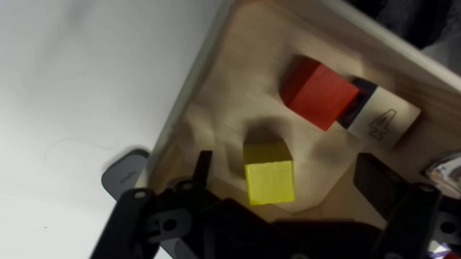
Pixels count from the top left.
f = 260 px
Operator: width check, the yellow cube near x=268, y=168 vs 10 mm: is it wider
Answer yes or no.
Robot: yes
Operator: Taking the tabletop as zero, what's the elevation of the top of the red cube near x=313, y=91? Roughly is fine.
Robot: The top of the red cube near x=313, y=91 is 34 mm above the tabletop.
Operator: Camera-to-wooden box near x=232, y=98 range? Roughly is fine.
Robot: From the viewpoint of this photo, the wooden box near x=232, y=98 is 178 mm away.
